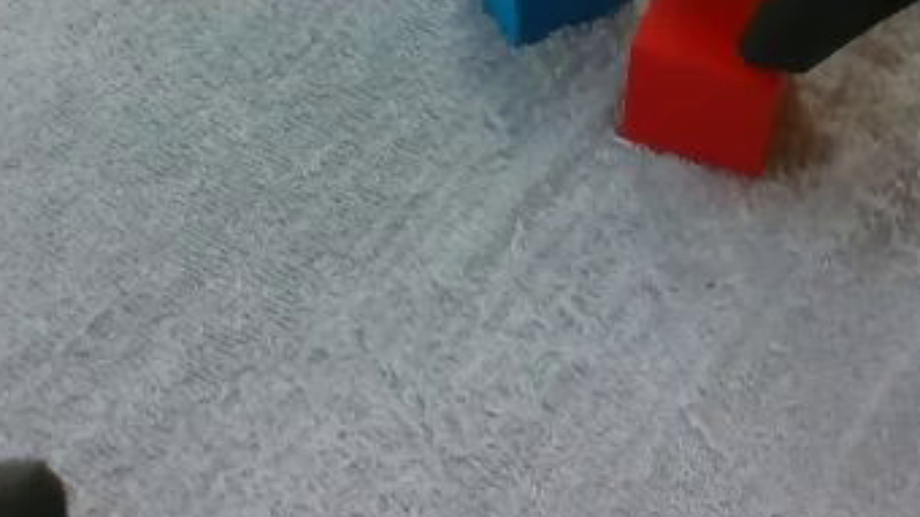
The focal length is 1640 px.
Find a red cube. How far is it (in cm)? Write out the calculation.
Location: (707, 66)
Opposite edges: (631, 39), (788, 83)
Apparent size = √((788 - 631)² + (83 - 39)²) = 163 px
True size ≈ 4.0 cm
Depth = focal length × true size / apparent size = 1640 × 4.0 / 163 = 40.2 cm
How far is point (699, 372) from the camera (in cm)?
38.6
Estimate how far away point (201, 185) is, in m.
0.427
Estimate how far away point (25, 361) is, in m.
0.398
